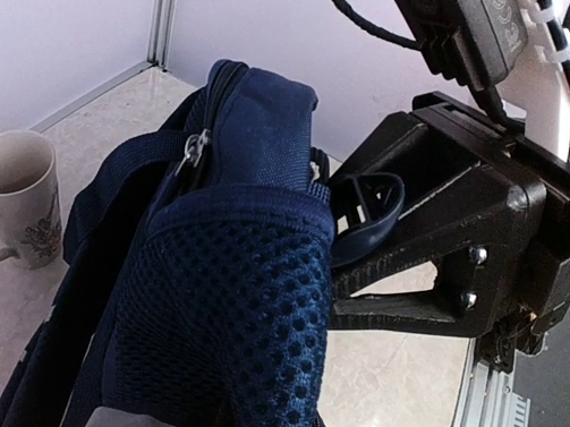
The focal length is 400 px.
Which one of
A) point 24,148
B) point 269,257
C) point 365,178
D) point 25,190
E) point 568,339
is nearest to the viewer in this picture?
point 269,257

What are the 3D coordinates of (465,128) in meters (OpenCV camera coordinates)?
(0.066, -0.030, 0.133)

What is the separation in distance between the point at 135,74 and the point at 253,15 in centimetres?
25.4

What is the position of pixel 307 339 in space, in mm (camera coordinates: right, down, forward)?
(4, 23, 72)

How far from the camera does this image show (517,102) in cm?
12.0

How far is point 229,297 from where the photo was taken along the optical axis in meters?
0.075

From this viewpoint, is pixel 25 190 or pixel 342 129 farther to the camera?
pixel 342 129

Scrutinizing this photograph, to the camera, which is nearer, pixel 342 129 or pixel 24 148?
pixel 24 148

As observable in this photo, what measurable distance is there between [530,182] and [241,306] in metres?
0.092

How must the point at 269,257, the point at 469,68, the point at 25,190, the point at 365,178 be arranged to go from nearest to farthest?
1. the point at 269,257
2. the point at 469,68
3. the point at 365,178
4. the point at 25,190

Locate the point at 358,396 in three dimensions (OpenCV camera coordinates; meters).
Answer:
(0.085, 0.207, 0.417)

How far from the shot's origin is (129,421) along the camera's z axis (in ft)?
0.257

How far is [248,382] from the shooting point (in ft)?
0.226

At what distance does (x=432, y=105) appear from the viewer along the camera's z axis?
16.1 centimetres

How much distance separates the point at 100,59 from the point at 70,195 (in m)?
0.302

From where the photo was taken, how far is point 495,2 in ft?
0.284

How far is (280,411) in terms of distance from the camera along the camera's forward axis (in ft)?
0.219

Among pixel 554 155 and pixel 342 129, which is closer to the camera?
pixel 554 155

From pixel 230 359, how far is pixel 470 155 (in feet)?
0.318

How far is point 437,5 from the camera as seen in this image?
0.304 ft

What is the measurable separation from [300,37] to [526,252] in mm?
634

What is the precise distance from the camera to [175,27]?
0.739 meters
